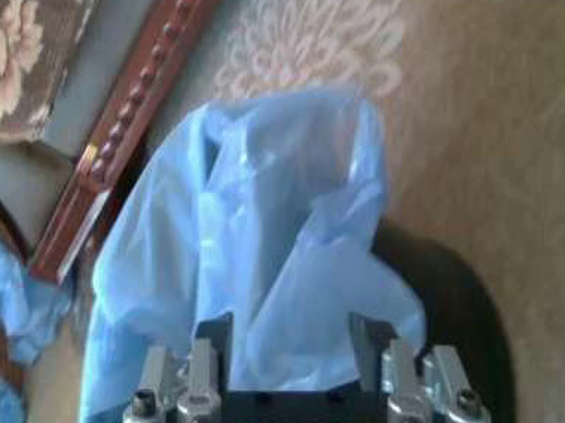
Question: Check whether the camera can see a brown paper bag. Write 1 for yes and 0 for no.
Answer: 0

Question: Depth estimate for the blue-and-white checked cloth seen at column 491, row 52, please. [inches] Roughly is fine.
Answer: This image doesn't seem to have a blue-and-white checked cloth in it.

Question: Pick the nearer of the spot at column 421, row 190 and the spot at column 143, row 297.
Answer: the spot at column 143, row 297

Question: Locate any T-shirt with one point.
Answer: I can't find the T-shirt in this picture.

